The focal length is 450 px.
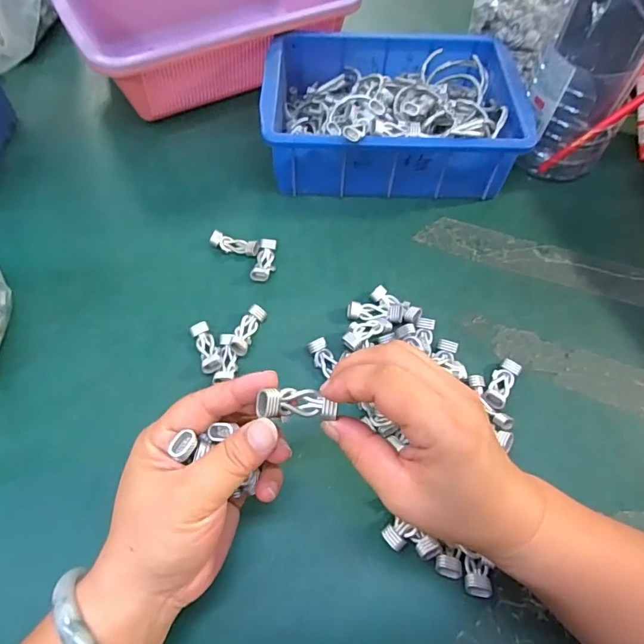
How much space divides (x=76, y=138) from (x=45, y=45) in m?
0.167

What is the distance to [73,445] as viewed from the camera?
317 millimetres

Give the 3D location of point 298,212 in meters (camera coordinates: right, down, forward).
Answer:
(-0.023, -0.106, 0.435)

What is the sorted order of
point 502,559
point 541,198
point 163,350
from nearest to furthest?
point 502,559
point 163,350
point 541,198

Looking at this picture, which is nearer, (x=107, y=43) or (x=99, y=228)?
(x=99, y=228)

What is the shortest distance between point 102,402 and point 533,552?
0.293 metres

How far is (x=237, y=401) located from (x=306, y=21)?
42.4 cm

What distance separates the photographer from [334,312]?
377 millimetres

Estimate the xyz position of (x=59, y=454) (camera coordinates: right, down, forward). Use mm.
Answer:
(-184, 93, 314)

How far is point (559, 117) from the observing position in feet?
1.388

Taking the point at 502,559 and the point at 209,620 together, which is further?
the point at 209,620

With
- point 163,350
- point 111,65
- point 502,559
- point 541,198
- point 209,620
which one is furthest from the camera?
point 541,198

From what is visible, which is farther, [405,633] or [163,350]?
[163,350]

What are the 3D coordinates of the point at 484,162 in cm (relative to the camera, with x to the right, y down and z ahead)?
(14.7, -14.4, 40.6)

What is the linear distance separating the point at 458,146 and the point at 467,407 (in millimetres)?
275

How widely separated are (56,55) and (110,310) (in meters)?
0.400

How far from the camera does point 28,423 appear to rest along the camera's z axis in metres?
0.324

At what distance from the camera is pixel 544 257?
41.2 centimetres

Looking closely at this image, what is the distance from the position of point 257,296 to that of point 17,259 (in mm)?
216

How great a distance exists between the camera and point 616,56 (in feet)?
1.294

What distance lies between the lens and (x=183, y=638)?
0.258 metres

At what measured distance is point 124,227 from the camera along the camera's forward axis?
427 mm

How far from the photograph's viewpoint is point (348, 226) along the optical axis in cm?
42.7
